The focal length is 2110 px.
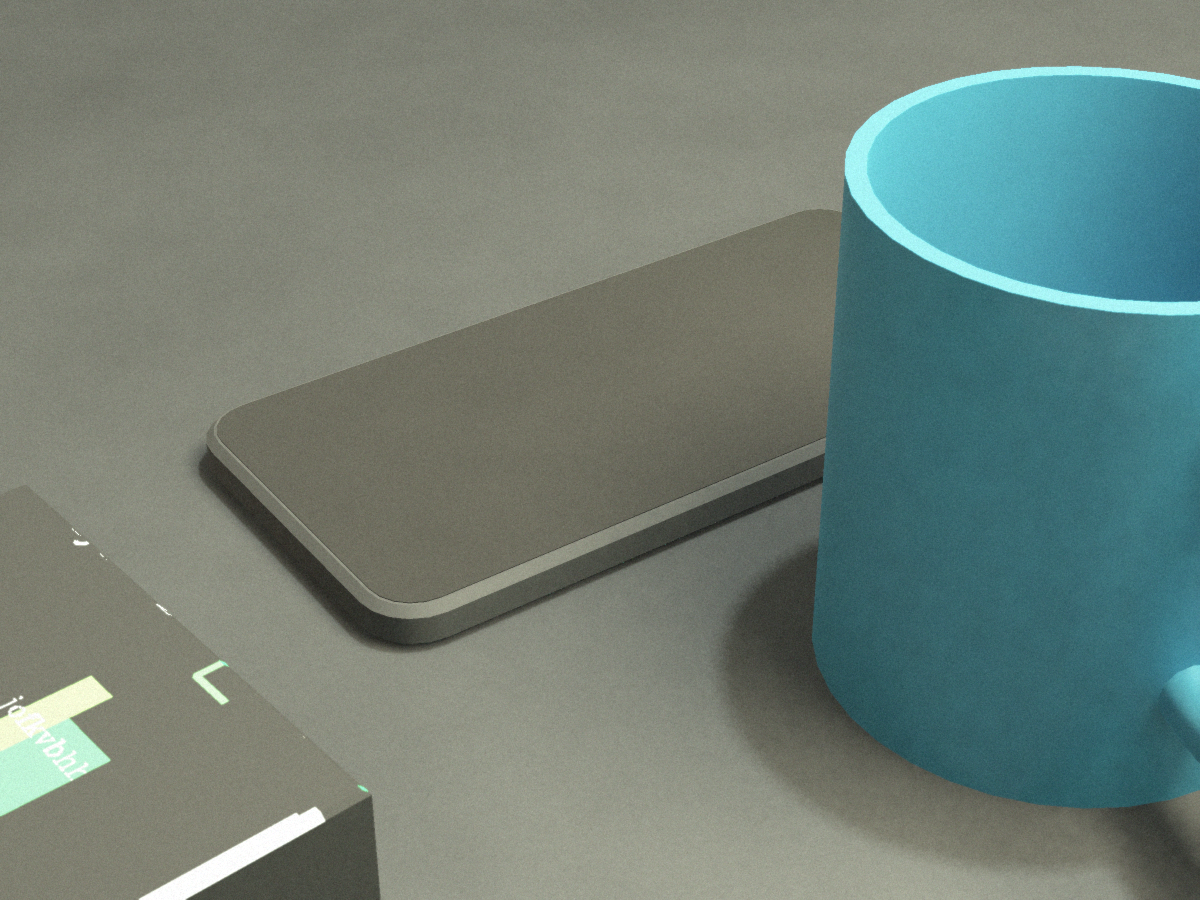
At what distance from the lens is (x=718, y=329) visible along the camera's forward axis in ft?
1.311

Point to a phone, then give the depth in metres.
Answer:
[549,433], 0.370 metres

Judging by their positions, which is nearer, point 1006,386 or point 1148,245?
point 1006,386

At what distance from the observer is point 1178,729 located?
289 millimetres

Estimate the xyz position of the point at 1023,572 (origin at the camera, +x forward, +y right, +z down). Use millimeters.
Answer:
(283, 57, 16)

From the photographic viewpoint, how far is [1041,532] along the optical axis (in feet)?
0.914

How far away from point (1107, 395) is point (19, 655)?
0.469 ft

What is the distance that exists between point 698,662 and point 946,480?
0.064 meters

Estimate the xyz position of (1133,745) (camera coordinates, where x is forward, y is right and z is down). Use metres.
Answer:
(0.297, 0.075, 0.042)

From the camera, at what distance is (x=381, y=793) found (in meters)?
0.306

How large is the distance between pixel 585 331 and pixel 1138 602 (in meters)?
0.145

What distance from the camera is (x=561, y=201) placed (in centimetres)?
46.1

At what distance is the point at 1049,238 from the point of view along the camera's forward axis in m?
0.332

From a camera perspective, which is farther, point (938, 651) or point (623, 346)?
point (623, 346)

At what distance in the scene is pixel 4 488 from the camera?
0.370 meters

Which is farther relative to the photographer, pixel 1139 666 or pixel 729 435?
pixel 729 435

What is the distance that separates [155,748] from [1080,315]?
0.125m

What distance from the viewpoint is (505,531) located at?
34.6cm
